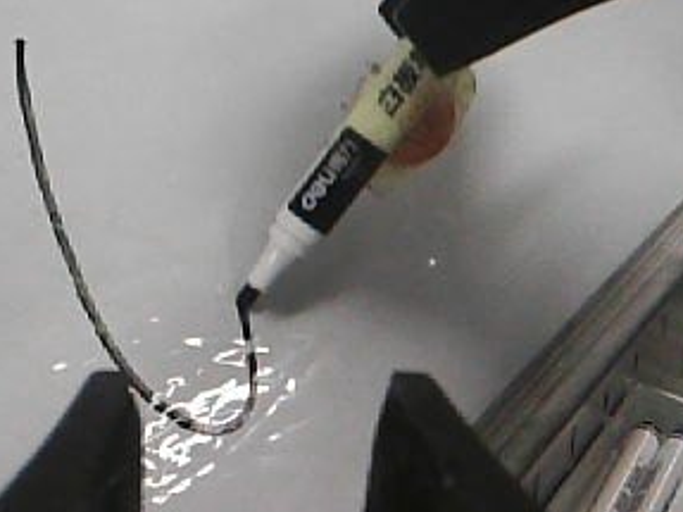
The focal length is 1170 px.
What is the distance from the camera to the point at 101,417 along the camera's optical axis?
100mm

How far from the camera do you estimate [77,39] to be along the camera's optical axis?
31.9 centimetres

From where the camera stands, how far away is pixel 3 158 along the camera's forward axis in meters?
0.289

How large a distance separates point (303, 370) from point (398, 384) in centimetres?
21.1

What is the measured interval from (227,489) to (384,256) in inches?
3.89

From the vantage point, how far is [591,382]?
0.400 m

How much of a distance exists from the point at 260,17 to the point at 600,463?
0.323 m

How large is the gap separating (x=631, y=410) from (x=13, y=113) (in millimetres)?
424

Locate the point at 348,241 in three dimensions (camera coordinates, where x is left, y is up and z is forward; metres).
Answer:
(-0.002, 0.004, 0.356)

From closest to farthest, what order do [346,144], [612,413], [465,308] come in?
1. [346,144]
2. [465,308]
3. [612,413]

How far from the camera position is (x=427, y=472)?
0.310ft

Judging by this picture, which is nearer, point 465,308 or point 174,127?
point 174,127

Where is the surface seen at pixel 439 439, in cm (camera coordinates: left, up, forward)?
(-0.8, -1.5, 10.0)

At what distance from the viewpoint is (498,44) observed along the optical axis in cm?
31.0

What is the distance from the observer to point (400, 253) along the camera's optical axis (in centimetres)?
36.9

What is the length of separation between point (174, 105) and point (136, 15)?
1.19 inches

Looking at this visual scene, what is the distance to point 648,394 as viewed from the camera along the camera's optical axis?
2.094ft

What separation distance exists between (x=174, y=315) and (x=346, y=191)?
0.058 meters

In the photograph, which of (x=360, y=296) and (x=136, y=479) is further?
(x=360, y=296)

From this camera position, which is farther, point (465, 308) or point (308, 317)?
point (465, 308)

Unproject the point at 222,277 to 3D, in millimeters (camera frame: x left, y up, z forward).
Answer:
(32, -6, 319)

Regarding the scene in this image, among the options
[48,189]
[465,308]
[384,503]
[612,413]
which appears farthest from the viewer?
[612,413]

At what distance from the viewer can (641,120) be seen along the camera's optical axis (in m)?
0.492
